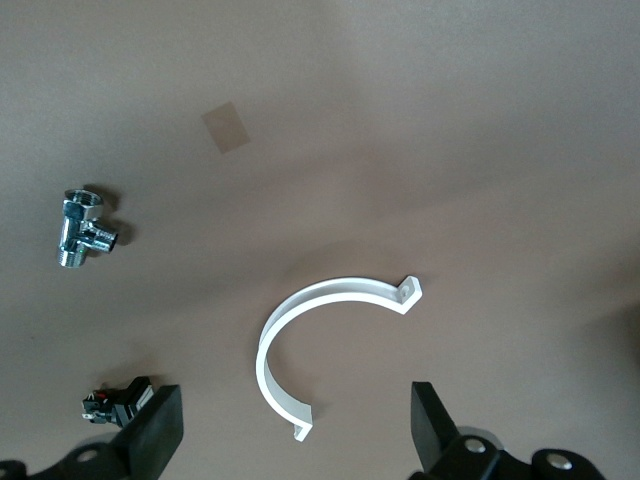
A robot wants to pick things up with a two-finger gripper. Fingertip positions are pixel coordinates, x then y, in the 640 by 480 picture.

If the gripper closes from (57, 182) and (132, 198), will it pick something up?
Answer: No

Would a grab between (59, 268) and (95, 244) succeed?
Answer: No

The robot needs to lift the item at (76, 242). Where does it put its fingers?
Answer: [[54, 220], [134, 237]]

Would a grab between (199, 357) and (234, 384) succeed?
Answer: No

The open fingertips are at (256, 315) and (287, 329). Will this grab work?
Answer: Yes

